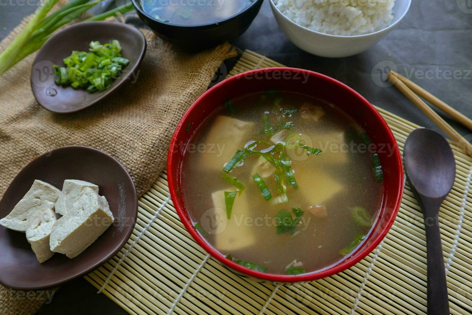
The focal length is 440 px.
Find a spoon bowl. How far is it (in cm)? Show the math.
Pixel: (429, 163)
Endpoints: (419, 129), (439, 197)
Apparent size = sqrt((439 - 419)^2 + (197 - 129)^2) = 71 px
Real size ≈ 4.5 cm
Distance from the camera = focal length * real size / apparent size = 440 * 4.5 / 71 = 27.9 cm
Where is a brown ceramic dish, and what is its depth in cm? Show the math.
Pixel: (82, 44)
Endpoints: (33, 93), (137, 30)
Apparent size = sqrt((137 - 33)^2 + (93 - 30)^2) = 122 px
Real size ≈ 9.1 cm
Distance from the camera = focal length * real size / apparent size = 440 * 9.1 / 122 = 32.8 cm
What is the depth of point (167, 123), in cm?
29.7
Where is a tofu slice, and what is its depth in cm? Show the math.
Pixel: (81, 224)
Endpoints: (56, 252), (104, 197)
Apparent size = sqrt((104 - 56)^2 + (252 - 197)^2) = 73 px
Real size ≈ 4.1 cm
Distance from the camera = focal length * real size / apparent size = 440 * 4.1 / 73 = 24.7 cm
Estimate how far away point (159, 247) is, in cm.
26.8
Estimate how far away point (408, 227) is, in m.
0.27
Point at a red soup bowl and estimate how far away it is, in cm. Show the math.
Pixel: (312, 90)
Endpoints: (182, 118), (401, 186)
Apparent size = sqrt((401 - 182)^2 + (186 - 118)^2) = 229 px
Real size ≈ 13.1 cm
Distance from the camera = focal length * real size / apparent size = 440 * 13.1 / 229 = 25.2 cm
